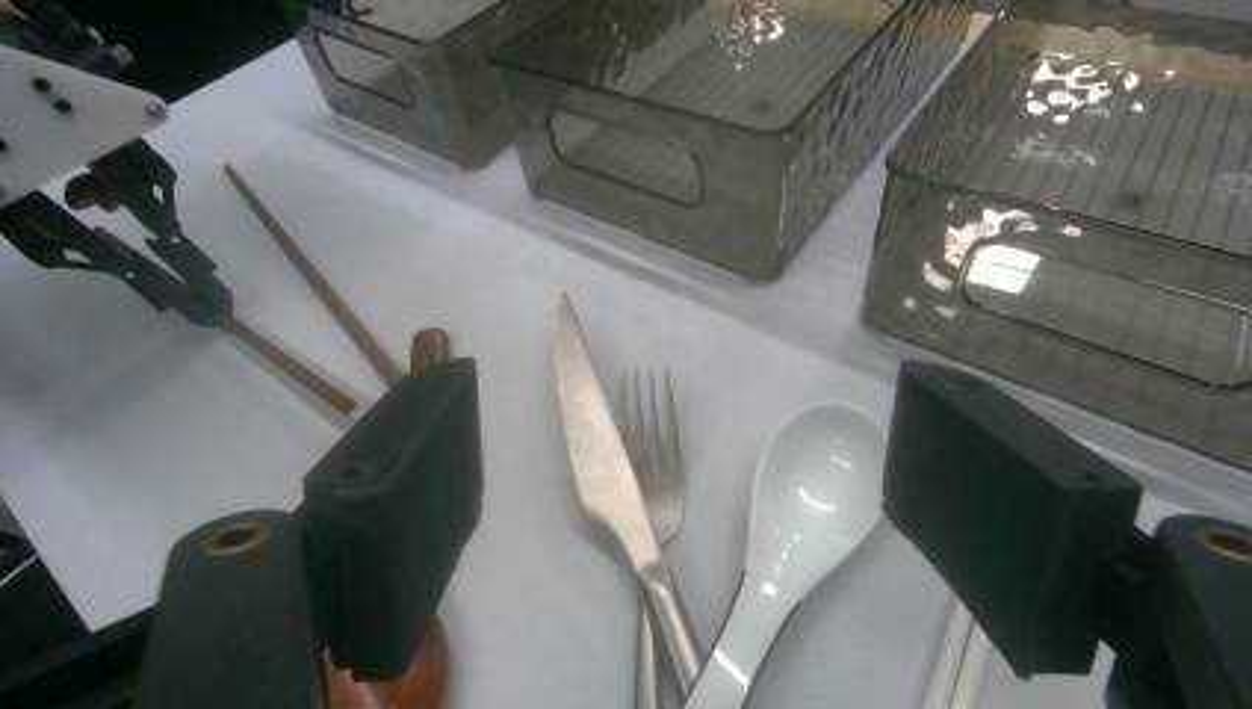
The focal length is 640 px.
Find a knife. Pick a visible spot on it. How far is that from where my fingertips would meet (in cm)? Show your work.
Where the fingertips would meet: at (676, 392), depth: about 11.2 cm
Knife: at (609, 494), depth: about 21.6 cm
Forward = object depth - fingertip depth = 21.6 - 11.2 = 10.4 cm
Right of the fingertips: about -1.4 cm
Down from the fingertips: about 4.0 cm
Straight-line distance = sqrt(forward^2 + right^2 + down^2) = sqrt(10.4^2 + (-1.4)^2 + 4.0^2) = 11.2 cm
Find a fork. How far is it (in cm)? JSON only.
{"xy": [651, 420], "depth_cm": 24.8}
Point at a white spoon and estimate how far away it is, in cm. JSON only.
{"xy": [819, 471], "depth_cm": 21.2}
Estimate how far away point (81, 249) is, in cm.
26.1
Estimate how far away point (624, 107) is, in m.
0.26
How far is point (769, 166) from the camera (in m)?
0.24
